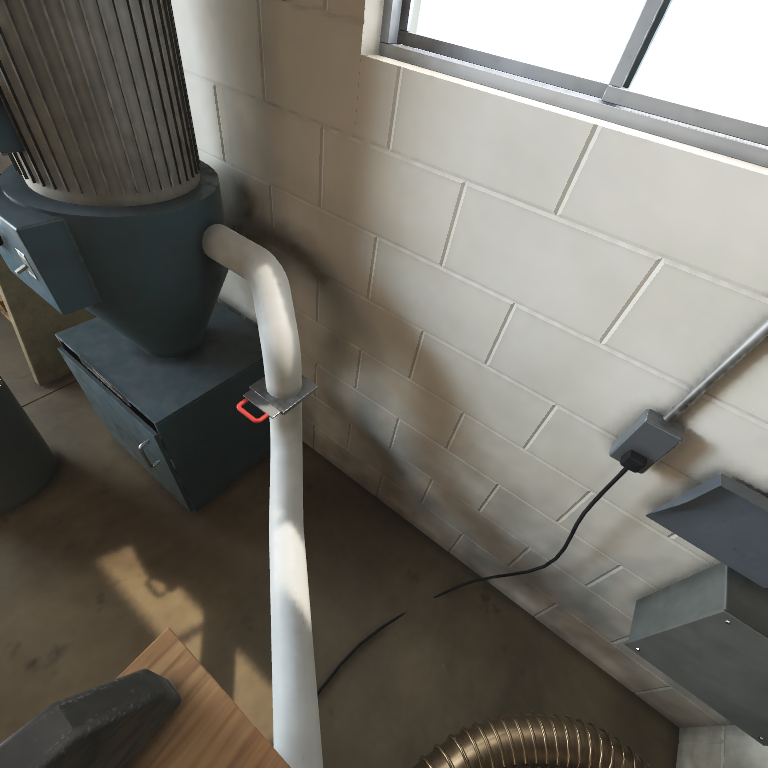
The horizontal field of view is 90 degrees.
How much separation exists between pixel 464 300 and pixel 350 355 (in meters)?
0.515

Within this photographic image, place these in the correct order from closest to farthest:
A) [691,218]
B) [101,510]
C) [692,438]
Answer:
[691,218]
[692,438]
[101,510]

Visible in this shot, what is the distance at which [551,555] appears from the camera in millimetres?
1276

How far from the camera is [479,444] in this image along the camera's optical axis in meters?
1.199

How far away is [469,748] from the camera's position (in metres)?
0.859

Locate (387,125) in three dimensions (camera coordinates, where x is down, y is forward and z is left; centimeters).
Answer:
(-56.4, 83.6, -0.8)

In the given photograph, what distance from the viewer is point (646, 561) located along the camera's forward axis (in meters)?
1.052

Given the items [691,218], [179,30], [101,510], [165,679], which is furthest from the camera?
[101,510]

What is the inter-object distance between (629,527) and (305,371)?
3.964ft

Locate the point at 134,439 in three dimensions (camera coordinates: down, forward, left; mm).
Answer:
(213, 1468, 956)

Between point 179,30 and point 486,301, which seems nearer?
point 486,301

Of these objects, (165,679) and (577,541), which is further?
(577,541)

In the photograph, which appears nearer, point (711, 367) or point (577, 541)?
point (711, 367)

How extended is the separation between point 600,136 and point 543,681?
1.695m

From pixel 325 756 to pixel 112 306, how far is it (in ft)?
4.843

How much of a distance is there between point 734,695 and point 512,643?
2.276ft

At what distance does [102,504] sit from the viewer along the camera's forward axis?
159.8 cm

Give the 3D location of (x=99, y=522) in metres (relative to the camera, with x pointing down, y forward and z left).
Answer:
(0.560, 1.549, 1.150)

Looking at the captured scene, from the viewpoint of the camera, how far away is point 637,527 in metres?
1.010

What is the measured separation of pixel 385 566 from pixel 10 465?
4.837 feet

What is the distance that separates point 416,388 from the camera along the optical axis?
123.4cm

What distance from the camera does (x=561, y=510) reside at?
3.742ft

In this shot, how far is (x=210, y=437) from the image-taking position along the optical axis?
1.448 m
